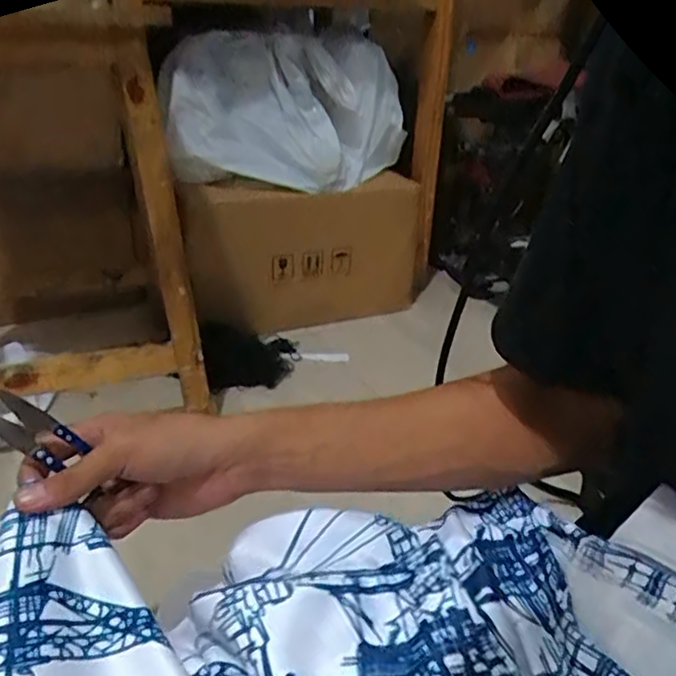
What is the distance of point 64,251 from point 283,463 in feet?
2.581

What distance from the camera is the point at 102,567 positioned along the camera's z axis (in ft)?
1.186

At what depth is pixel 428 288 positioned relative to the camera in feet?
4.452

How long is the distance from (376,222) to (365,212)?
1.13 inches

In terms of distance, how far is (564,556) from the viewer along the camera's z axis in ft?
1.276

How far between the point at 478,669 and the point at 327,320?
2.960ft

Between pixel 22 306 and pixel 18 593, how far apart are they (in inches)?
33.82

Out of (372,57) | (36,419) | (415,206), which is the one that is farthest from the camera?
(415,206)

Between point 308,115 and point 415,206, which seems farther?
point 415,206

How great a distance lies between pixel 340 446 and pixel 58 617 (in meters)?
0.186

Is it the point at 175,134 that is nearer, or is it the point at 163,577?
the point at 163,577

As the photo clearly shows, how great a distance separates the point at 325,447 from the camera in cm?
41.5

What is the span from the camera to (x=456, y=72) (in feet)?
3.976

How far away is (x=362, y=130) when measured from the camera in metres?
1.070

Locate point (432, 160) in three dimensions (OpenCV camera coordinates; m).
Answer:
(0.172, -0.321, 1.157)

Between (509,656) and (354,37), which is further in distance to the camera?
(354,37)

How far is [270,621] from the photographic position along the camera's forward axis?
338 mm

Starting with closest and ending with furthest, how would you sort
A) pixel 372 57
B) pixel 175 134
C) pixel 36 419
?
pixel 36 419
pixel 175 134
pixel 372 57

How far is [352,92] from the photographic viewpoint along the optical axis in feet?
3.429

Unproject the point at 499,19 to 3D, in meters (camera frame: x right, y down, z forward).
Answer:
(0.326, -0.643, 1.289)

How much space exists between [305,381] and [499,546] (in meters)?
0.766

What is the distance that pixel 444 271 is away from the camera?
1385 millimetres

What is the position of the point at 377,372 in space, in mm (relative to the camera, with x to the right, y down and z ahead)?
(82, 72, 1319)
